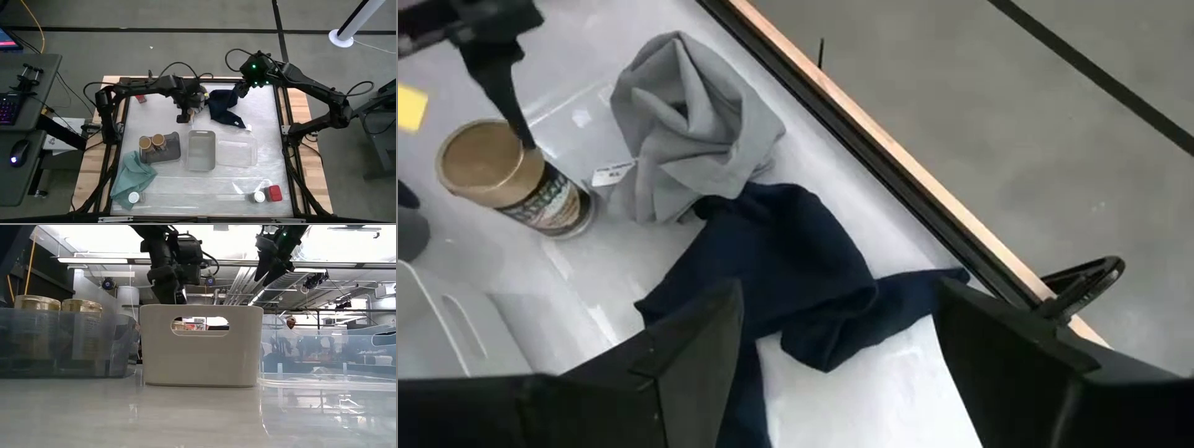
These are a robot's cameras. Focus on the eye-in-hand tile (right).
- sideways move to the navy cloth at (796,286): 1.6 centimetres left
- the navy cloth at (796,286) along-axis distance ahead of gripper: 17.0 centimetres
